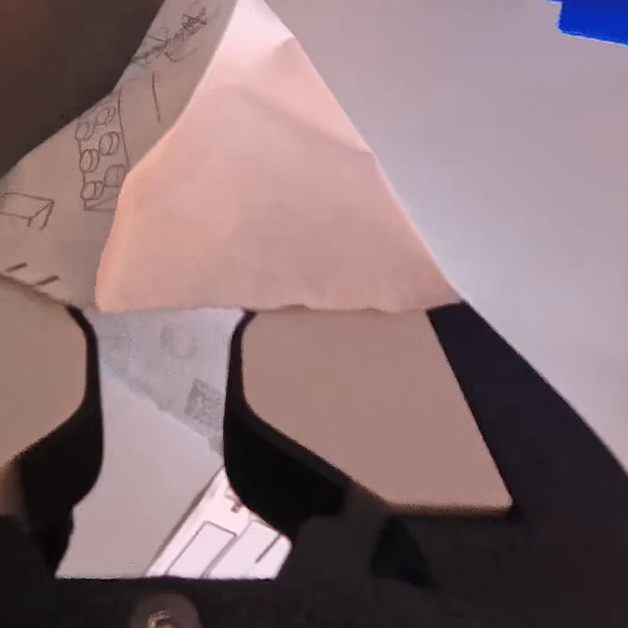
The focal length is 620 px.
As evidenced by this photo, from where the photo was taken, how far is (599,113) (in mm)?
263

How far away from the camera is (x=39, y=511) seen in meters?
0.07

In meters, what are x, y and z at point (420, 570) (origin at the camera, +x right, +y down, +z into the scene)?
(0.009, 0.023, 0.067)

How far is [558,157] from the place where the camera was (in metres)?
0.26

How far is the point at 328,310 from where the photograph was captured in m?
0.09

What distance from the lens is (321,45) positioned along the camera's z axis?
17.9cm

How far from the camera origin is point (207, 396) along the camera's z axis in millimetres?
99

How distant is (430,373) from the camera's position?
0.278 feet

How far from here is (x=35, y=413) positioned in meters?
0.07

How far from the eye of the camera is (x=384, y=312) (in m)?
0.09
